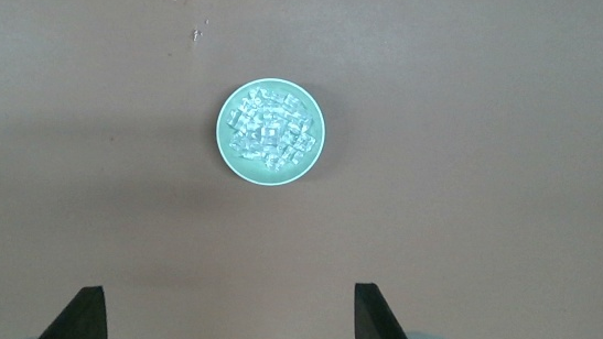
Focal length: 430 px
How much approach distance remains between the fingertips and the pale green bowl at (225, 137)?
38.5 cm
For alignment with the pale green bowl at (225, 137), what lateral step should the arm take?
2.7 cm to the left
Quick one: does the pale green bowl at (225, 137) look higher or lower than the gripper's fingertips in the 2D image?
higher
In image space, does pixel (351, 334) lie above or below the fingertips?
below
